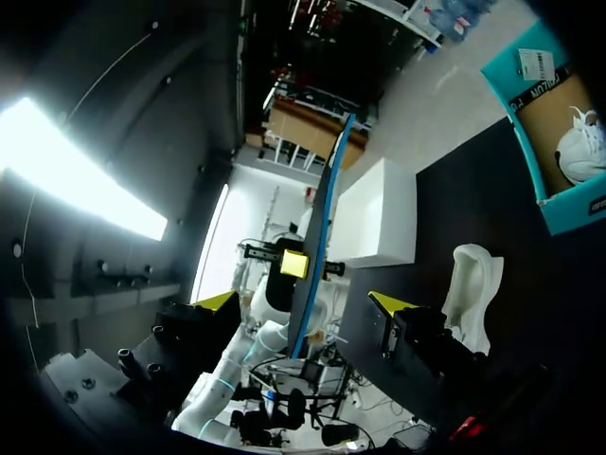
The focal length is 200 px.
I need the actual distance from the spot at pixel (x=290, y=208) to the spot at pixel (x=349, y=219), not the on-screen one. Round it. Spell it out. Fourteen feet
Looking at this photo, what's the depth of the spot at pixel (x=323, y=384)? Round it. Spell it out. Five feet
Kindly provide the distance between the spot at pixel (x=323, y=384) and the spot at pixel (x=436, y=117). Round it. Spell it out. Ten feet
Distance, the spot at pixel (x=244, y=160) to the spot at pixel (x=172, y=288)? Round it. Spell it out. Twelve feet
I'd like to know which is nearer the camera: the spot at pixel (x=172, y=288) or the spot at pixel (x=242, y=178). The spot at pixel (x=172, y=288)
